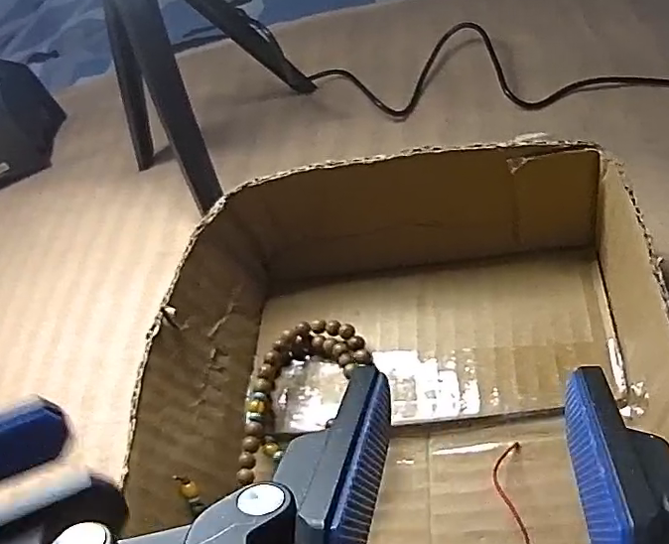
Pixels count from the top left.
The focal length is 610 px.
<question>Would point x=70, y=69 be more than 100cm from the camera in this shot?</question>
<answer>No</answer>
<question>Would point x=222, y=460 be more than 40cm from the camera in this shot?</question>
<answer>No</answer>
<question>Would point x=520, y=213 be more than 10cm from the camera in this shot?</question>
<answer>Yes</answer>
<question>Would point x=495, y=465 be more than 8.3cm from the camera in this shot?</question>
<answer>Yes</answer>
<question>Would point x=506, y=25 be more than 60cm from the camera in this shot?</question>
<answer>No</answer>
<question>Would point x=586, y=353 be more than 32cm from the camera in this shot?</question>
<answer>No</answer>
